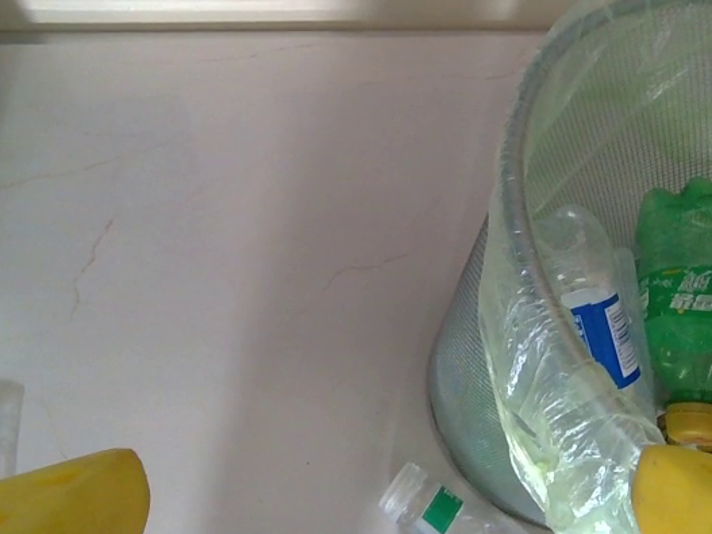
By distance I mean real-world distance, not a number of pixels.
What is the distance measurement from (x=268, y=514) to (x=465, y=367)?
7.72 inches

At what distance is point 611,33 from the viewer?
9.50 inches

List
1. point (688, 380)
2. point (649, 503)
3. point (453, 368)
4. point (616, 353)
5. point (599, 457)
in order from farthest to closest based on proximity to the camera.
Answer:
1. point (453, 368)
2. point (688, 380)
3. point (616, 353)
4. point (599, 457)
5. point (649, 503)

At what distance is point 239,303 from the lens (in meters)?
0.460

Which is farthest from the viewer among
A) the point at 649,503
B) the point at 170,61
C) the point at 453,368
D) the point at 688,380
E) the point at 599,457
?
the point at 170,61

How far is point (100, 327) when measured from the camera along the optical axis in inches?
17.45

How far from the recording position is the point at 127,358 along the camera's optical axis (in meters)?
0.433

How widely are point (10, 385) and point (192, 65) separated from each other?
0.358 metres

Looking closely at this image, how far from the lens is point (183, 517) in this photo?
1.262 feet

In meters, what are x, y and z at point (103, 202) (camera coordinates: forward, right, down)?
(0.496, -0.231, -0.059)

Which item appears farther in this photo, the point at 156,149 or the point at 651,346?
the point at 156,149

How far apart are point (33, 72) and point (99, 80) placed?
0.066m

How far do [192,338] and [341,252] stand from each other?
0.148m

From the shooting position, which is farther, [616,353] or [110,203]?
[110,203]

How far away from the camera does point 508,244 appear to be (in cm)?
17.9

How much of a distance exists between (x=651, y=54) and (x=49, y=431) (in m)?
0.469

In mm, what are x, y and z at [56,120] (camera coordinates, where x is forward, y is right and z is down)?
(533, -293, -143)

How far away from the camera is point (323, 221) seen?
1.646 ft

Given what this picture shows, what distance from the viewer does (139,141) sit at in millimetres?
528

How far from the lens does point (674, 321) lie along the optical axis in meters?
0.289

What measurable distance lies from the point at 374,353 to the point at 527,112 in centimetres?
28.1

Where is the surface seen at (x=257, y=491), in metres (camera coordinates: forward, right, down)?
(0.395, -0.073, 0.167)

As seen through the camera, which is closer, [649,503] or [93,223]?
[649,503]
